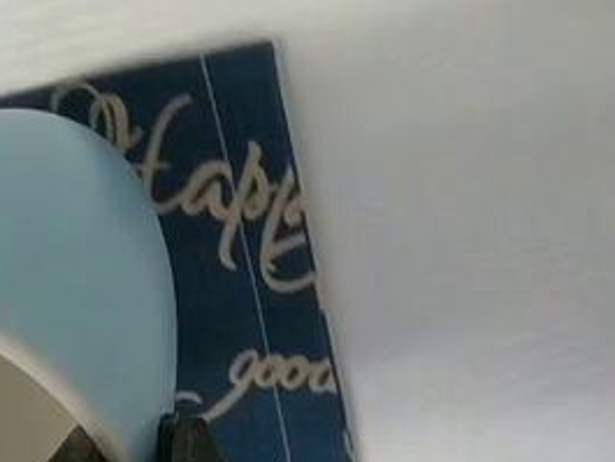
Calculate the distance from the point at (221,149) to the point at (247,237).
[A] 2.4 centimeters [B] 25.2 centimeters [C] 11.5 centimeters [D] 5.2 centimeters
A
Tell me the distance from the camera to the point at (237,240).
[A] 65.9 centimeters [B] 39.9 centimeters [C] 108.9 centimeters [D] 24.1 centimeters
D
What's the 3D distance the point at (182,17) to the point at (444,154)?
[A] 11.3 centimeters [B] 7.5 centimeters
B
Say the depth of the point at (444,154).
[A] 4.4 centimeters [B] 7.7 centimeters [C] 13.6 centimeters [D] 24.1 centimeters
D
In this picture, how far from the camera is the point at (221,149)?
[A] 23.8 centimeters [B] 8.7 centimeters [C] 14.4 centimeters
A
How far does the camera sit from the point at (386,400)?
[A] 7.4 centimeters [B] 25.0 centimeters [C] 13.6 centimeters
B
